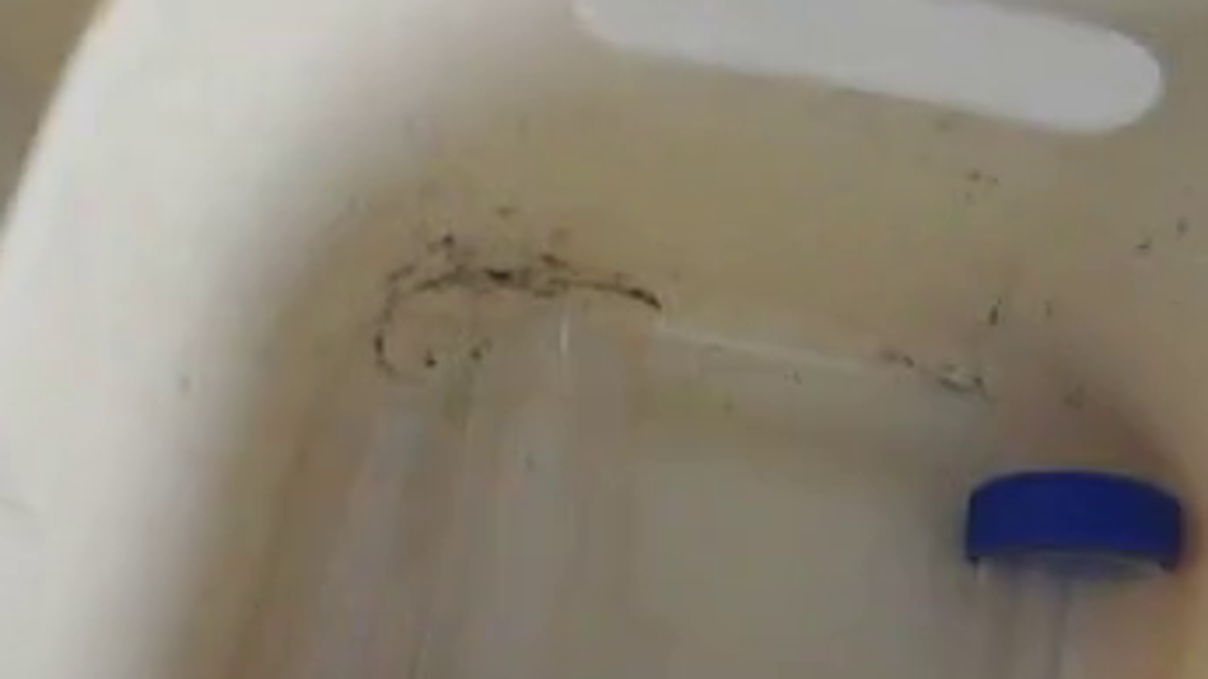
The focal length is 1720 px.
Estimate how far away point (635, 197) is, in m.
0.29
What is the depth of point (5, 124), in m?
0.26
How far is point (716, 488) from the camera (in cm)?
32.5
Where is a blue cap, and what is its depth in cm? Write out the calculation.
Location: (1048, 512)
Edges: (1074, 558), (1077, 471)
Span in the image = sqrt((1077 - 1074)^2 + (558 - 471)^2) = 87 px
Actual span: about 1.5 cm
Distance = focal length * actual span / span in the image = 1720 * 1.5 / 87 = 29.7 cm
